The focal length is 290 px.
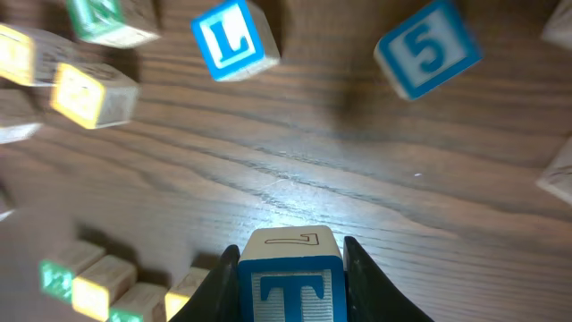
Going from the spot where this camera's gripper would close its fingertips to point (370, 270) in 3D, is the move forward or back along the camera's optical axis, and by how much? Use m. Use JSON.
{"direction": "back", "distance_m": 0.024}

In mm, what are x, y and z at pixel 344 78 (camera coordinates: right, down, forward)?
(33, -44, 158)

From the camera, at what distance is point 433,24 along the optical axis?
0.380ft

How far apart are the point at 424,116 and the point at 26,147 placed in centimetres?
29.2

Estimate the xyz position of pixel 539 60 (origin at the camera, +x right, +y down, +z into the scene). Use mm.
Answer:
(120, -46, 134)

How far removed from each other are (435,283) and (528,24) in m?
0.145

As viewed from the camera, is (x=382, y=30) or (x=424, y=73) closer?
(x=424, y=73)

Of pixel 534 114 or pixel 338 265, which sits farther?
pixel 534 114

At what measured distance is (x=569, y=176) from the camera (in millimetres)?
130

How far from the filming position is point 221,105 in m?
0.180

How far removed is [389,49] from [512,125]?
0.079 m

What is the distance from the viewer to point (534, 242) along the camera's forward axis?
0.155 m

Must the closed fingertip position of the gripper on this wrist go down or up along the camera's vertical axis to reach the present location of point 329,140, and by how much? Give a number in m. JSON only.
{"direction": "up", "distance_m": 0.046}

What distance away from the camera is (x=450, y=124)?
0.495 ft

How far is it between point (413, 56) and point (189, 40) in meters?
0.127

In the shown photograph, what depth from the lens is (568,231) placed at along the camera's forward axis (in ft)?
0.490

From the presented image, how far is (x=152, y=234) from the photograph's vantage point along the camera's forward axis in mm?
221

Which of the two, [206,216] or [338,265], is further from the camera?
[206,216]

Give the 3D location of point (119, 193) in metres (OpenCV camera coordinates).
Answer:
(-0.124, 0.026, 0.219)

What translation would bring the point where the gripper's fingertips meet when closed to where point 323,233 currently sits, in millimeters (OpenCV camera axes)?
(14, -9, 5)

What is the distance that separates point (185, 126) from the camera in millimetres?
190

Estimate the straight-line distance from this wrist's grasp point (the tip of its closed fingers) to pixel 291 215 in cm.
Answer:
9.3

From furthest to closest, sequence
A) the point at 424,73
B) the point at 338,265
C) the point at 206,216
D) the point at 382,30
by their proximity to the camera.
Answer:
the point at 206,216 → the point at 382,30 → the point at 424,73 → the point at 338,265

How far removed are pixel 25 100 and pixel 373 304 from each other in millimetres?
274

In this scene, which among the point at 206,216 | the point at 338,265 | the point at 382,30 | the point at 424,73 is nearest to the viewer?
the point at 338,265

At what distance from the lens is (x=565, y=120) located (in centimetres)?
13.8
